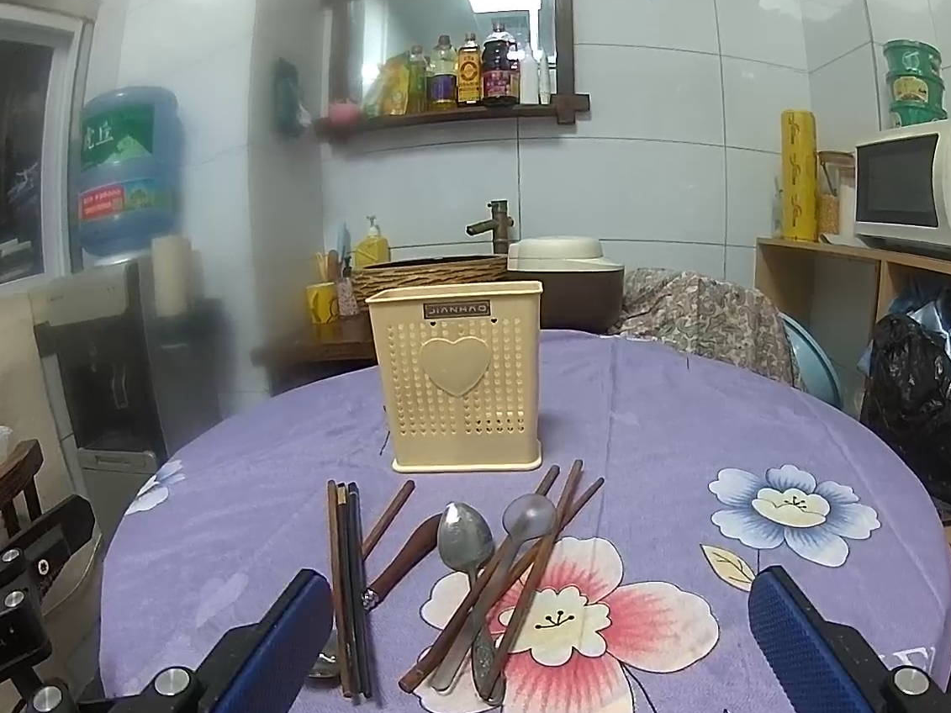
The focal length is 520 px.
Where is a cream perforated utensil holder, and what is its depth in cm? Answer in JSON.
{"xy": [456, 351], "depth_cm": 40.7}
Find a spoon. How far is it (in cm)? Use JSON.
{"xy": [465, 541], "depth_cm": 32.4}
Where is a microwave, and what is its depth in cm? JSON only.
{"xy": [918, 176], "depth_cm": 70.5}
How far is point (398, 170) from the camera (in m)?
1.319
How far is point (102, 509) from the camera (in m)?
0.937
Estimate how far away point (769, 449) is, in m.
0.464
